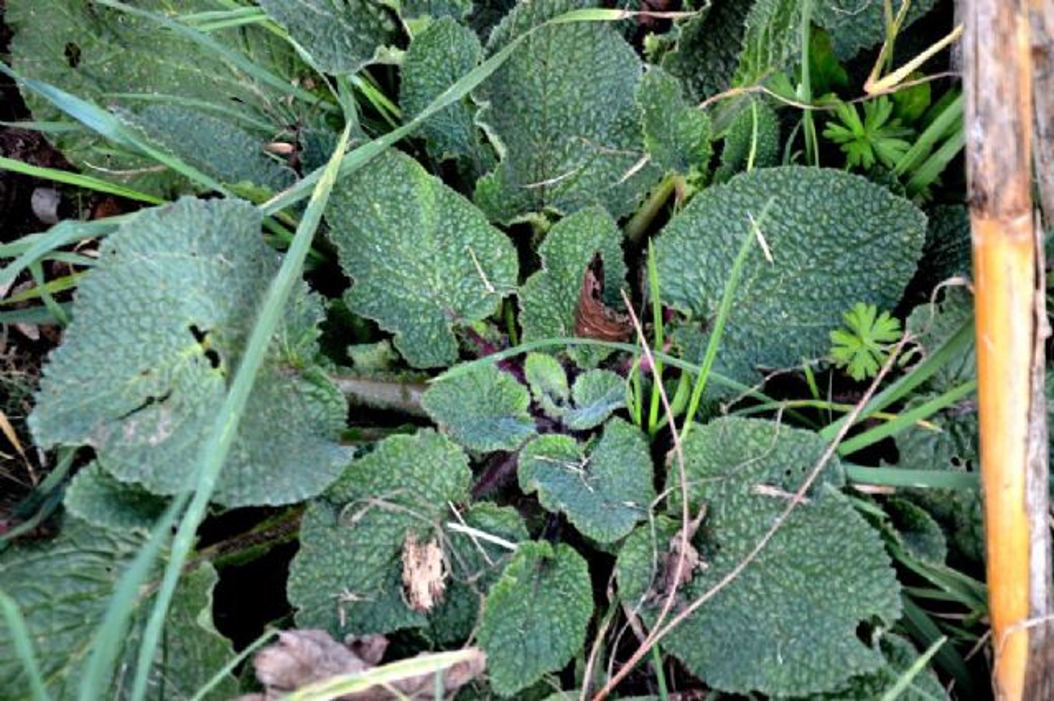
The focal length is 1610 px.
[request] Estimate depth: the surface at column 748, row 524.
Options: 14.3 cm | 28.6 cm | 113.9 cm | 57.0 cm
[reply] 57.0 cm
[request] Estimate depth: the withered leaf at column 596, row 308.
Options: 61.4 cm | 19.8 cm | 34.9 cm
[reply] 61.4 cm
[request] Estimate depth: the surface at column 878, row 315.
Options: 123.6 cm | 59.7 cm | 28.8 cm | 256.0 cm
[reply] 59.7 cm
[request] Estimate depth: the surface at column 545, row 425.
Options: 127.8 cm | 61.4 cm
[reply] 61.4 cm
[request] Estimate depth: the surface at column 746, row 60.
Options: 15.3 cm | 24.3 cm | 61.6 cm | 38.7 cm
[reply] 61.6 cm
[request] Estimate the distance that separates the withered leaf at column 596, row 308 and the surface at column 878, row 315.
Options: 10.5 cm | 2.8 cm | 4.3 cm | 6.7 cm
[reply] 10.5 cm
[request] What's the distance between the surface at column 746, row 60 and the surface at column 748, row 524?
Options: 17.9 cm | 77.1 cm | 37.1 cm | 8.6 cm
[reply] 17.9 cm
